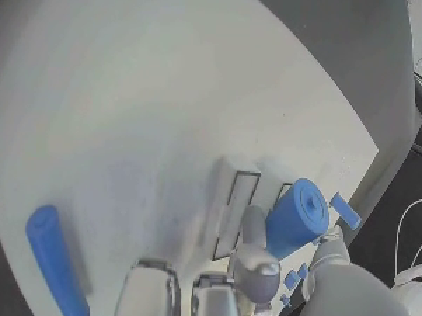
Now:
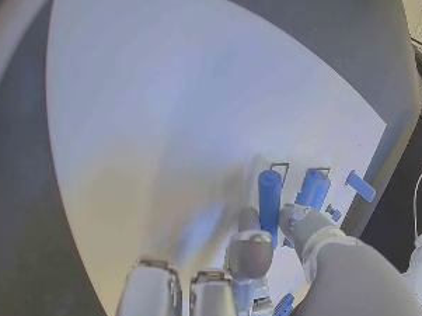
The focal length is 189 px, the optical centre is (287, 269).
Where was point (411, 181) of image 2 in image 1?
[395, 215]
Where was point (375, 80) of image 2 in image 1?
[372, 99]
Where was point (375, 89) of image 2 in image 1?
[371, 108]
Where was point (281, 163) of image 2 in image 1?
[250, 172]
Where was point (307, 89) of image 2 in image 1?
[292, 88]
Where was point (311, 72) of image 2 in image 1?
[300, 69]
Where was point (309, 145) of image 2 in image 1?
[288, 156]
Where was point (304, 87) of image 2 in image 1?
[289, 85]
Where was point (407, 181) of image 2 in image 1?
[392, 211]
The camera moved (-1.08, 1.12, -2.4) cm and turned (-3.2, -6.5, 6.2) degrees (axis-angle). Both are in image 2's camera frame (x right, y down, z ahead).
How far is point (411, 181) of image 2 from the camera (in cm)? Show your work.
Same point in image 1: (395, 215)
Lens distortion: too large to triangulate
Depth ≈ 59.0 cm
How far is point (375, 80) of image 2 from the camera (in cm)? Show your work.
Same point in image 1: (372, 99)
Lens distortion: too large to triangulate
Depth ≈ 16.9 cm
